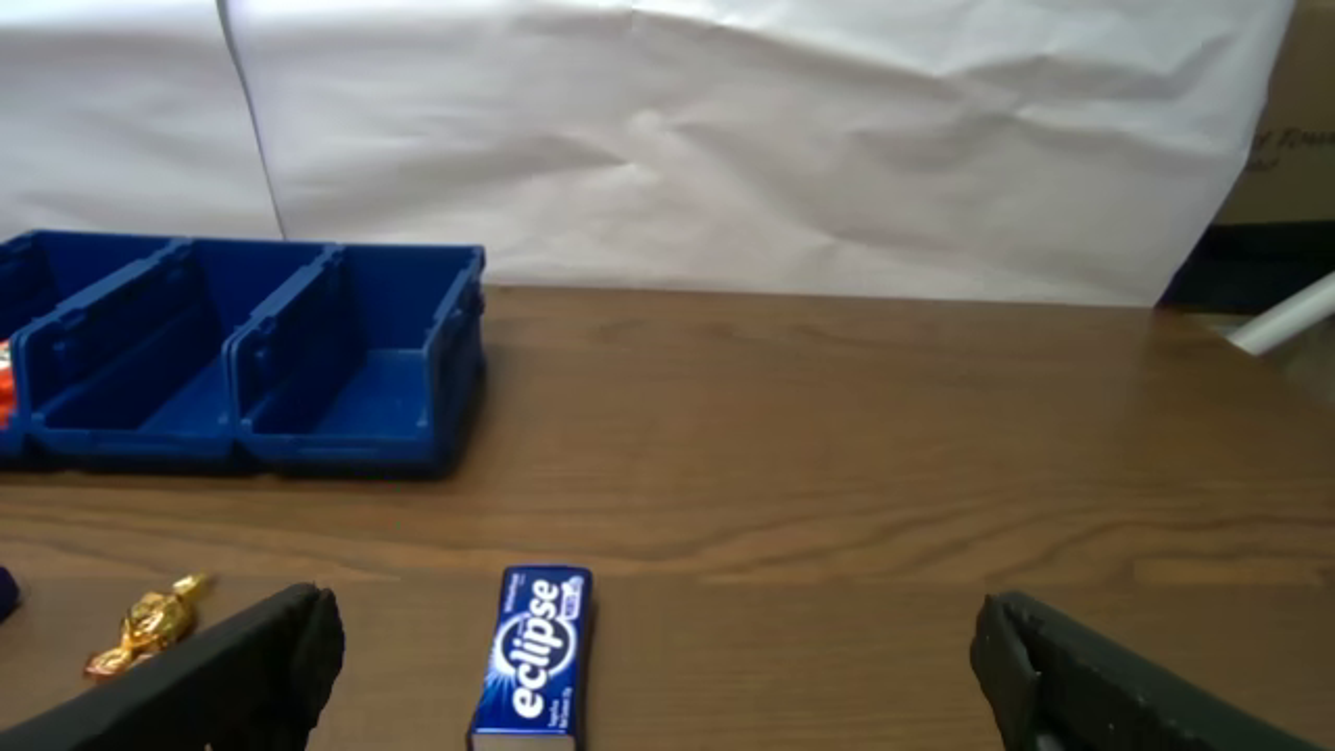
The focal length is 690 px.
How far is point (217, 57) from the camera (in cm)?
49.8
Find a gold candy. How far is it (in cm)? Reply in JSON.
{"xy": [155, 624], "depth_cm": 27.1}
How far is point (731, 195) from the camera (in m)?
0.57
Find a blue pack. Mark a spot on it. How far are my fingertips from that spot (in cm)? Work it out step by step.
Where the fingertips would meet: at (665, 592), depth ≈ 9.9 cm
Blue pack: at (530, 706), depth ≈ 23.7 cm
Ahead = object depth − fingertip depth = 23.7 − 9.9 = 13.8 cm
Right of the fingertips ≈ -4.7 cm
Down from the fingertips ≈ 8.2 cm
Distance = √(ahead² + right² + down²) = √(13.8² + (-4.7)² + 8.2²) = 16.7 cm
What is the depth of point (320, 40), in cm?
49.3
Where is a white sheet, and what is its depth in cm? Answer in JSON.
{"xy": [128, 132], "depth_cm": 52.7}
